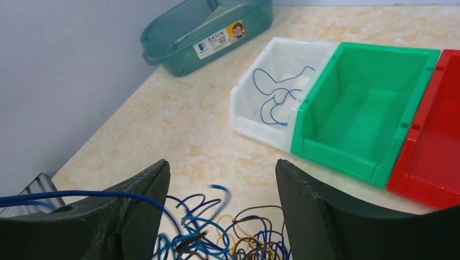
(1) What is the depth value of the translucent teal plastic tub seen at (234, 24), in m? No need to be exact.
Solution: Depth: 0.53 meters.
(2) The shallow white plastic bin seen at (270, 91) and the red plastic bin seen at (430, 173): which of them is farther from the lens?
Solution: The shallow white plastic bin is more distant.
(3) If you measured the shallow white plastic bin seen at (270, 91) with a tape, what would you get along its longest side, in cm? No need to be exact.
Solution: Around 18 centimeters, longest side.
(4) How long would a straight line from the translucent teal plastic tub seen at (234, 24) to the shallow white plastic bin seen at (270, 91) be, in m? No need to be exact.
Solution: ~0.20 meters
